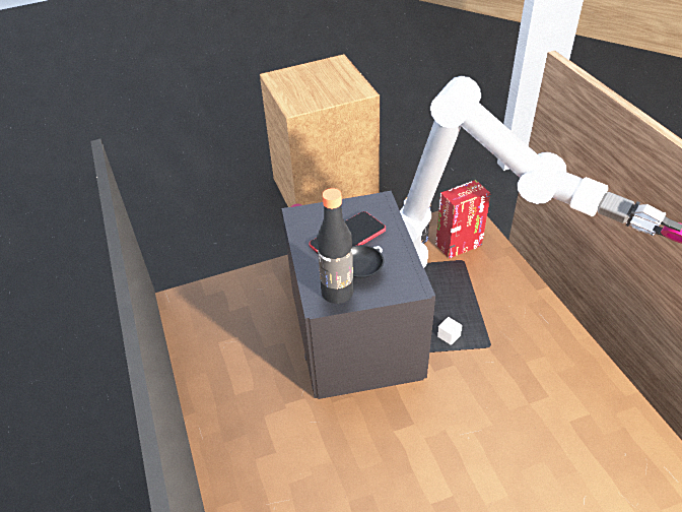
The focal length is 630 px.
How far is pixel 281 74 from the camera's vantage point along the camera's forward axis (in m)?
2.682

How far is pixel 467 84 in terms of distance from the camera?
1.216 metres

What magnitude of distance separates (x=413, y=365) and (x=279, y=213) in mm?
1719

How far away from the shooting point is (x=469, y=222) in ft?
5.044

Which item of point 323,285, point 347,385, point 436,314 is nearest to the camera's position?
point 323,285

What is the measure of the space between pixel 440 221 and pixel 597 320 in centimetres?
47.5

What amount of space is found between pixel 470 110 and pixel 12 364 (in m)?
1.992

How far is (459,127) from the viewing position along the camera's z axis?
125.7 centimetres

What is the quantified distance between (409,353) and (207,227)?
1.791 metres

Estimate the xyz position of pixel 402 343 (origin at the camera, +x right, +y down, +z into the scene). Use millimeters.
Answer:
(119, 170, 1236)

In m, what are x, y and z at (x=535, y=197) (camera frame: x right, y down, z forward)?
(0.377, -0.113, 1.255)

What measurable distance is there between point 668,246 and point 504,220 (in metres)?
1.488

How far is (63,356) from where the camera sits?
7.732ft

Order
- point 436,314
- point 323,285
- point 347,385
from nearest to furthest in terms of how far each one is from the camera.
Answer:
point 323,285 < point 347,385 < point 436,314

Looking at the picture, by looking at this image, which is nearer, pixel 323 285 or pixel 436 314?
pixel 323 285

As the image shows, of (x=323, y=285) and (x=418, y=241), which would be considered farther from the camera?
(x=418, y=241)

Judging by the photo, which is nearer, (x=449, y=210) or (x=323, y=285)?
(x=323, y=285)

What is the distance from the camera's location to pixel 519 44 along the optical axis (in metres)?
2.668

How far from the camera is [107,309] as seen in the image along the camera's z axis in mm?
2520

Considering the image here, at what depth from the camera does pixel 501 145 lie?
1226 millimetres

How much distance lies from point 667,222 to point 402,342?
1.680 feet

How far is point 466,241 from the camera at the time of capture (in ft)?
5.179

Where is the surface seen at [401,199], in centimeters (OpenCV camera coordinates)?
(27.8, -26.0, 294.5)
